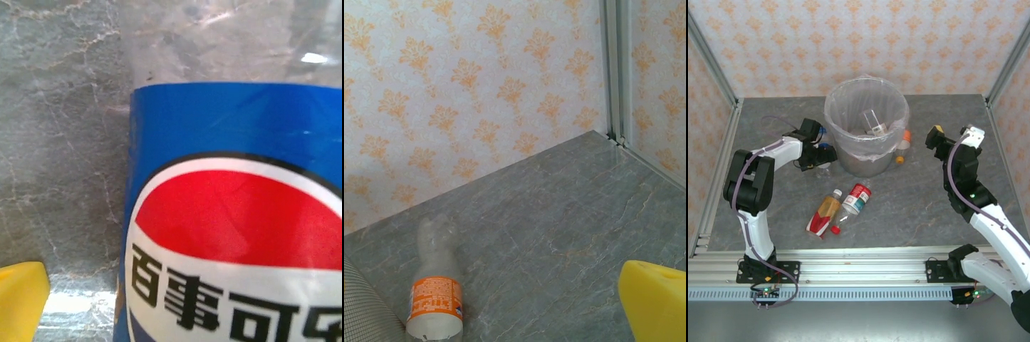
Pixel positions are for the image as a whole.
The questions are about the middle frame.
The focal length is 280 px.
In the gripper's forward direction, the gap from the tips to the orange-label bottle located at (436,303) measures 6.4in.
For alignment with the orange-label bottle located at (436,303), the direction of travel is left.
